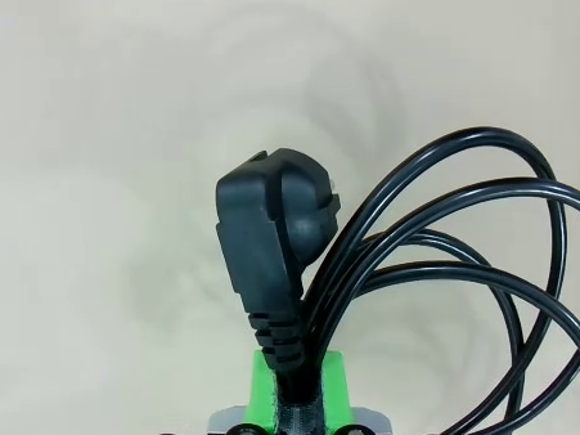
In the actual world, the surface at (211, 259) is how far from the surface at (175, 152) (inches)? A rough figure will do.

2 inches

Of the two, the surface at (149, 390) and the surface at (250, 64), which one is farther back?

the surface at (149, 390)

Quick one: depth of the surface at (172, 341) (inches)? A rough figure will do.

10 inches

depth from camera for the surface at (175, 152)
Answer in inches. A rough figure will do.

9 inches

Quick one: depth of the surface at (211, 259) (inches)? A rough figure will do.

10 inches

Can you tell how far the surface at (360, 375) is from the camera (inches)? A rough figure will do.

10 inches

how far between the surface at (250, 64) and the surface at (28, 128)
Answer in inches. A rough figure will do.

5 inches

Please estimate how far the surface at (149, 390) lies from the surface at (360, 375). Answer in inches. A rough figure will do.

5 inches

